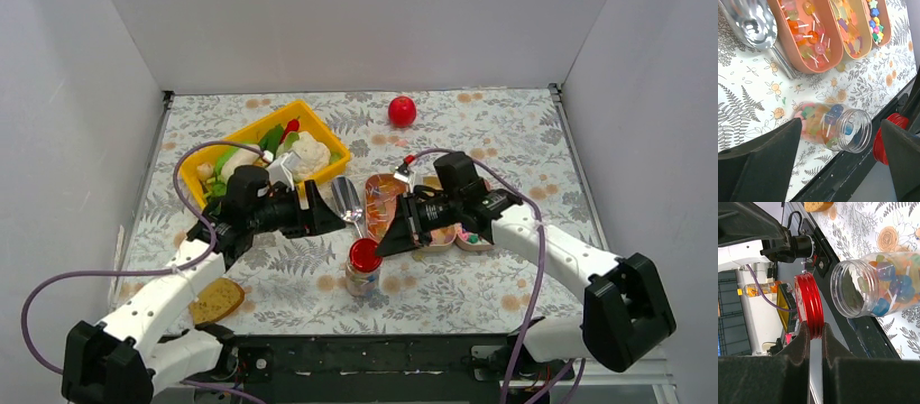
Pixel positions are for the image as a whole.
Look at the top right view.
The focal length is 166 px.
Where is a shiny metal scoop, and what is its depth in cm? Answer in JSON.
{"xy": [753, 21], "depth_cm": 21.5}
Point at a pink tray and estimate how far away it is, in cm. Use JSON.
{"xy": [814, 70], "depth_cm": 27.5}
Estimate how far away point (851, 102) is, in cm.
41.0
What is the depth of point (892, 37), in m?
0.541
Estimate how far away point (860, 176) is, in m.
0.448
